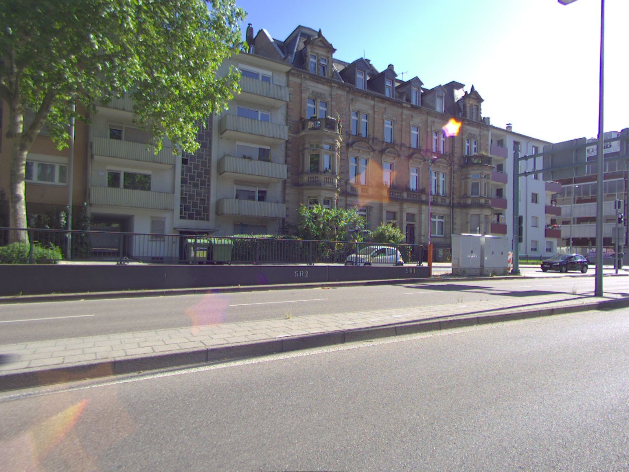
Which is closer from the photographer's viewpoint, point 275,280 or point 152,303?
point 152,303

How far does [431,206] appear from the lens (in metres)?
38.2

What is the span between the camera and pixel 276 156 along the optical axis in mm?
29641

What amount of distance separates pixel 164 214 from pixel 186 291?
565 inches

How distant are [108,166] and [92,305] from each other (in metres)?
17.2

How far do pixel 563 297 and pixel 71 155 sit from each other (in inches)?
989

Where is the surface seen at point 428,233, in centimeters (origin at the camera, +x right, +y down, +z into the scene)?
(1111, -25, 3801)

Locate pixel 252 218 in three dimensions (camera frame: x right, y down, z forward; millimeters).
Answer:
(-4623, -1213, 28648)

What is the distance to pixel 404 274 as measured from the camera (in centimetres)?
1860

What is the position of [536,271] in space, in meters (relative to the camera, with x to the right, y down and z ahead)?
(13.66, 2.13, 24.01)

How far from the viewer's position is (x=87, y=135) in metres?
23.1

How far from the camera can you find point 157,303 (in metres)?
9.61

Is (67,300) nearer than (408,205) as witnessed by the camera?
Yes

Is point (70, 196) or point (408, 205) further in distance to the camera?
point (408, 205)

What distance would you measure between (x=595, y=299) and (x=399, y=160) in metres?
28.0

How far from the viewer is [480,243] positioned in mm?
21992

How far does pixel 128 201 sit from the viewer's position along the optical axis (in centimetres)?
2308

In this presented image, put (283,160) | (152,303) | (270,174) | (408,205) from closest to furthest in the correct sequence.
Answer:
(152,303), (270,174), (283,160), (408,205)

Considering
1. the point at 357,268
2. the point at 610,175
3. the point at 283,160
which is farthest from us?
the point at 610,175

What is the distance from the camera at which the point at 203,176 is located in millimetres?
26683

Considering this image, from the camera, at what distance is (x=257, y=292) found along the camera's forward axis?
12.3 metres

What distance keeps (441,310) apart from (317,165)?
2903cm

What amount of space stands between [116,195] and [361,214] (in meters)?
16.7
